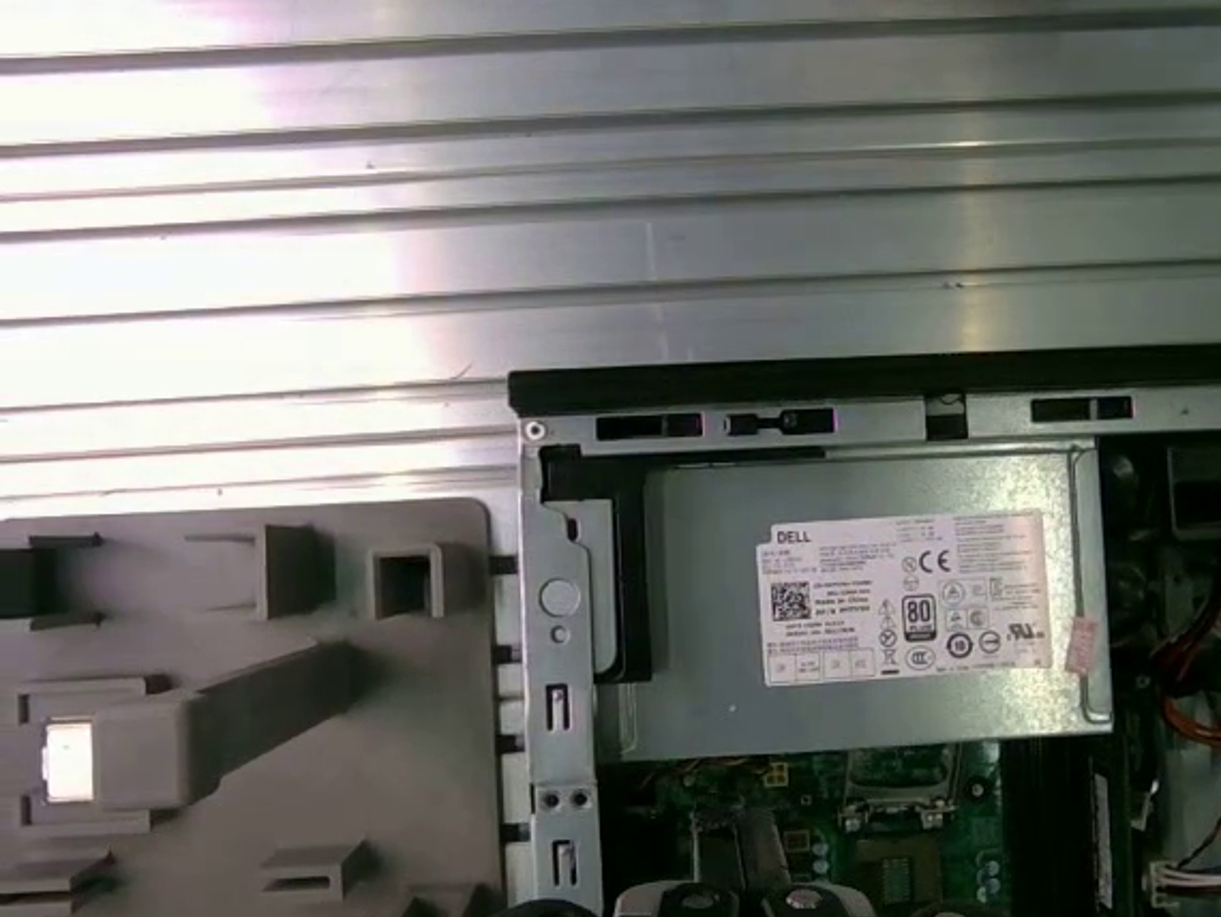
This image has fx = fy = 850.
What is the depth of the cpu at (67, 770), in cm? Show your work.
Actual size ~ 3.5 cm
Edges: (66, 718), (69, 802)
Size in pixels = sqrt((69 - 66)**2 + (802 - 718)**2) = 84 px
Distance from the camera = focal length * actual size / size in pixels = 850 * 3.5 / 84 = 35.4 cm
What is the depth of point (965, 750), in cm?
36.2
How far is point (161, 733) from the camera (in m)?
0.232
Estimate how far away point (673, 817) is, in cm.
36.0
